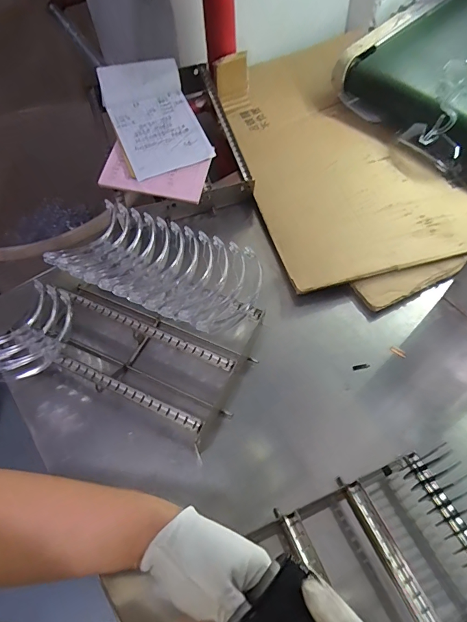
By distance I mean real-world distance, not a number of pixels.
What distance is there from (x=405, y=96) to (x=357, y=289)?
40.9cm

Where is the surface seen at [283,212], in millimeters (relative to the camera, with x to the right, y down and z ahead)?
(88, -176, 706)

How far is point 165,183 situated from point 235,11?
15.07 inches

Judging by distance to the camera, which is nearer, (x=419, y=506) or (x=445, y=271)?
(x=419, y=506)

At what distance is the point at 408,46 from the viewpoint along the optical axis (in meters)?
0.82

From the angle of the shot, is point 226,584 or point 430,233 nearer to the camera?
point 226,584

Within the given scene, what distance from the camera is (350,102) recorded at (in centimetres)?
88.3

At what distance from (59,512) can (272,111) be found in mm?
849

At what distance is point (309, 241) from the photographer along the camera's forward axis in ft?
2.20

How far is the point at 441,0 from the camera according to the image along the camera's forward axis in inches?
33.17

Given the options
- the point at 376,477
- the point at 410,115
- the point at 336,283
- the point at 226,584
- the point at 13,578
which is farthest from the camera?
the point at 410,115

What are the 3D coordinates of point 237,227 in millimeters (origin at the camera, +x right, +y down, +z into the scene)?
(8, -159, 757)

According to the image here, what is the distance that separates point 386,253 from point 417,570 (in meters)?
0.45

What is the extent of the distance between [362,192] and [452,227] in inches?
6.40

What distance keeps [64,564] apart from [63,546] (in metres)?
0.02

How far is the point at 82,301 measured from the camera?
57.2cm

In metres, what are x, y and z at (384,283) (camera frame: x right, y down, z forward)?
(0.237, -0.043, 0.625)

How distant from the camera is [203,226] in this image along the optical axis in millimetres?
736

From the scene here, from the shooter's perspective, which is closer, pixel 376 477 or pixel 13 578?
pixel 13 578

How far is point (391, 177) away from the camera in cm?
73.6

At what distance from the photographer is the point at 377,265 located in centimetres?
64.1

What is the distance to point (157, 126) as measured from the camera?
725 mm

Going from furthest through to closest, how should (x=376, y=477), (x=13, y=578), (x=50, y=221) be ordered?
(x=50, y=221)
(x=376, y=477)
(x=13, y=578)
